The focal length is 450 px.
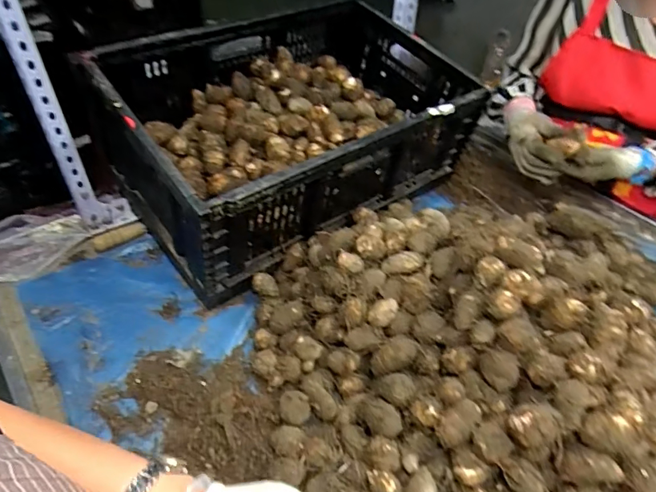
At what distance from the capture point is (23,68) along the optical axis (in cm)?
62.6

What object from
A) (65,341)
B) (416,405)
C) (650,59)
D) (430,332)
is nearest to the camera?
(416,405)

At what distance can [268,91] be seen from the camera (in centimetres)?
89.0

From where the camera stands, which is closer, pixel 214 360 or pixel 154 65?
pixel 214 360

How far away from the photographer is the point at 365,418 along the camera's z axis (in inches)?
21.34

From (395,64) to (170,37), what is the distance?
469 mm

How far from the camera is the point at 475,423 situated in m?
0.487

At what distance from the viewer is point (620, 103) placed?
0.859 meters

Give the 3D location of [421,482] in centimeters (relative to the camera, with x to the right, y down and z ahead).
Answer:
(10.3, 26.1, 48.5)

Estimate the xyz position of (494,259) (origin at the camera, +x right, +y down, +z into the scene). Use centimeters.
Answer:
(20.6, 1.8, 56.3)

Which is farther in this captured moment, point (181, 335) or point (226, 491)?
point (181, 335)

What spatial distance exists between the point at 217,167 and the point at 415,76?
1.527ft

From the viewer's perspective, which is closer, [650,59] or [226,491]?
[226,491]

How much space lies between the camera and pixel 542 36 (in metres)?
0.927

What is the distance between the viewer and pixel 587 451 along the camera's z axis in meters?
0.449

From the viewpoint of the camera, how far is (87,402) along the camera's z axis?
0.578 metres

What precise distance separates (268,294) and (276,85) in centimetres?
45.9

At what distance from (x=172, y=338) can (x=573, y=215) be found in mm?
600

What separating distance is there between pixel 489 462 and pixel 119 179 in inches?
29.89

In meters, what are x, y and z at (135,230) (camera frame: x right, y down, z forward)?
(-0.350, -0.027, 0.806)

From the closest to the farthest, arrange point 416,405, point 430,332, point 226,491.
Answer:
point 226,491 < point 416,405 < point 430,332

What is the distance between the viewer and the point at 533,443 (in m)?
0.443

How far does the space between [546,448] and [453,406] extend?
100 mm
